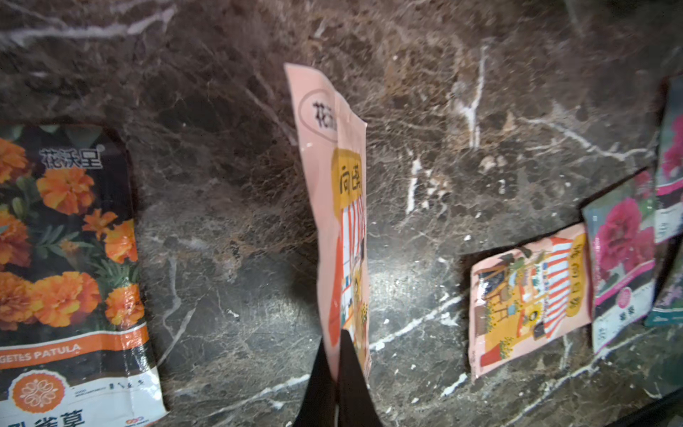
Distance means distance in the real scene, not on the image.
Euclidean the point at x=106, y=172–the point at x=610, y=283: 0.45m
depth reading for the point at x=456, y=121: 0.18m
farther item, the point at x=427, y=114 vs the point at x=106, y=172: the point at x=427, y=114
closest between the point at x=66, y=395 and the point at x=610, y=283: the point at x=66, y=395
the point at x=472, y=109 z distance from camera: 0.18m
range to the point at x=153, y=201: 0.14m
